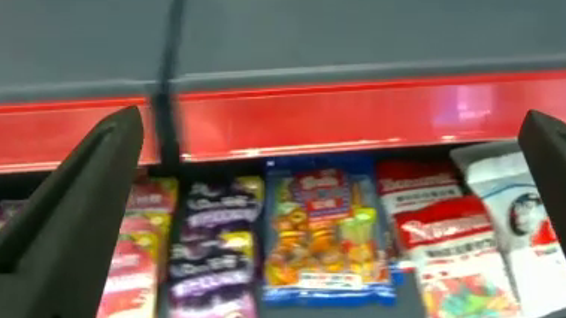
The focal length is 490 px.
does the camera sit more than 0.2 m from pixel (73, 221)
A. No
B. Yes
A
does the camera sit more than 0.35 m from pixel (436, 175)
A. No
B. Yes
B
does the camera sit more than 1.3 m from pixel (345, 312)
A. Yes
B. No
B
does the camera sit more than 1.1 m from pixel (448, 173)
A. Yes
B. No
B
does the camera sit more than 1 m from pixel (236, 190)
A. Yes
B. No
B
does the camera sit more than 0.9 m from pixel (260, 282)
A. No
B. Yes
A
